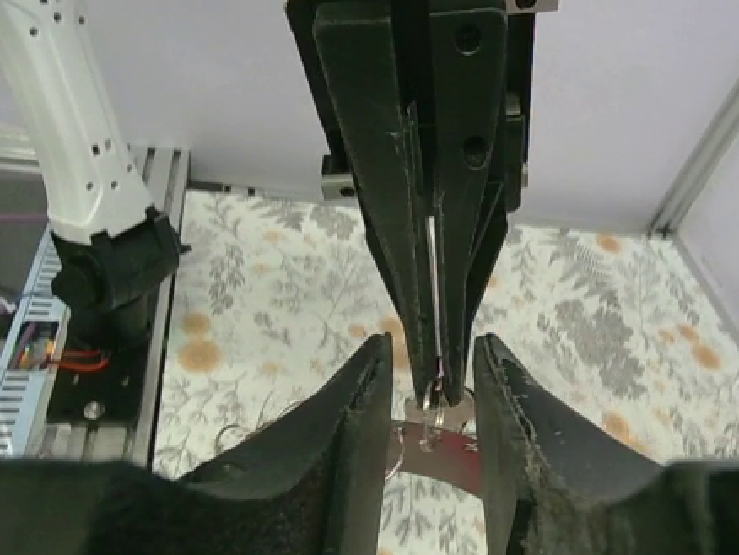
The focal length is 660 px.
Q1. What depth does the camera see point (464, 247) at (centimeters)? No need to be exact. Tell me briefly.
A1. Seen from the camera, point (464, 247) lies at a depth of 20 centimetres.

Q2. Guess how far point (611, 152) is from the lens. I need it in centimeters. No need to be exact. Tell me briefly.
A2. In camera coordinates, point (611, 152) has a depth of 93 centimetres.

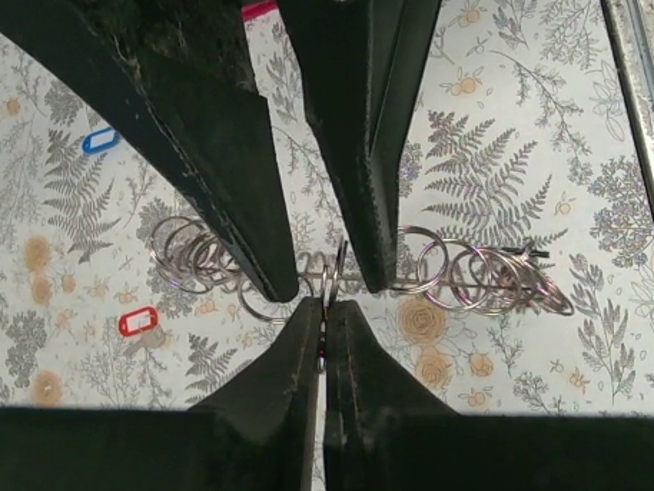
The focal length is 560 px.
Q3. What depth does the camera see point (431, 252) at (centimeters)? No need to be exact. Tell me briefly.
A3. Seen from the camera, point (431, 252) lies at a depth of 45 centimetres.

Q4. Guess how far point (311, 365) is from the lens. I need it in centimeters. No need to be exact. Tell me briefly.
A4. In camera coordinates, point (311, 365) has a depth of 10 centimetres.

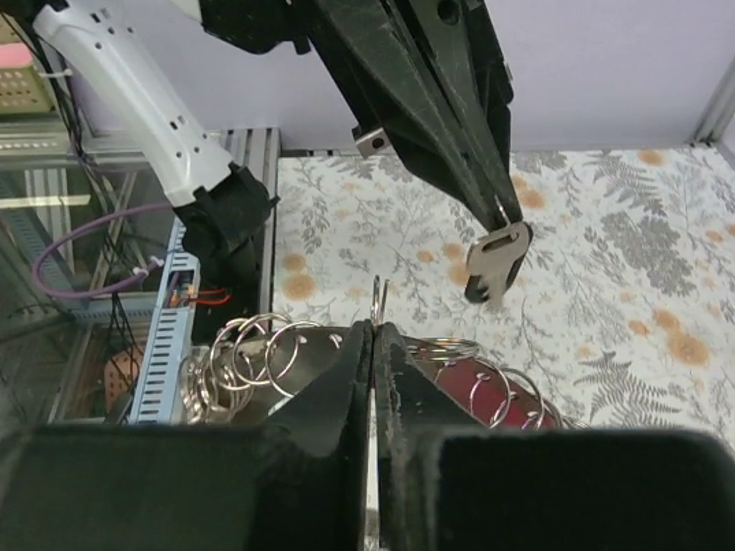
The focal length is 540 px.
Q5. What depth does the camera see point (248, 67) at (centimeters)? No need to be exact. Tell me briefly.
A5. Seen from the camera, point (248, 67) lies at a depth of 77 centimetres.

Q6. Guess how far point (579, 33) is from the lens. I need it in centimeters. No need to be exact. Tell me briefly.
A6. In camera coordinates, point (579, 33) has a depth of 76 centimetres.

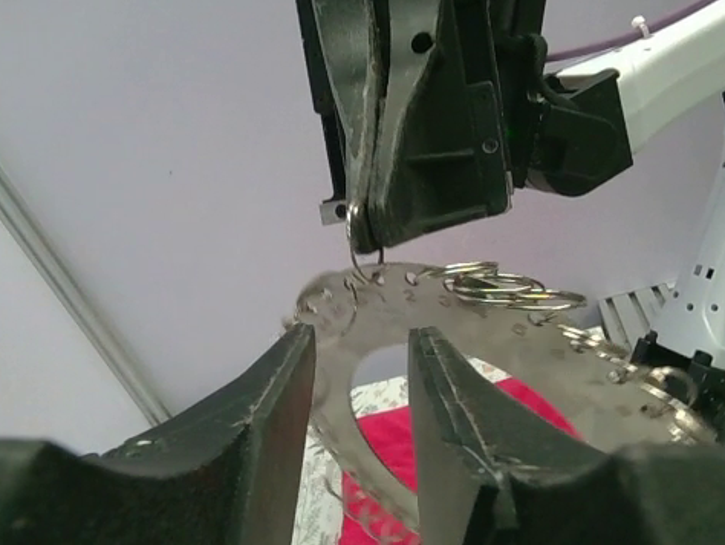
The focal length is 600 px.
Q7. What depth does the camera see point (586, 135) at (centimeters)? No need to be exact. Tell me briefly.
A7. Seen from the camera, point (586, 135) lies at a depth of 32 centimetres.

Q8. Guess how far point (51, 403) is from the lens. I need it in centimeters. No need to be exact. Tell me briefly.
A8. In camera coordinates, point (51, 403) has a depth of 84 centimetres.

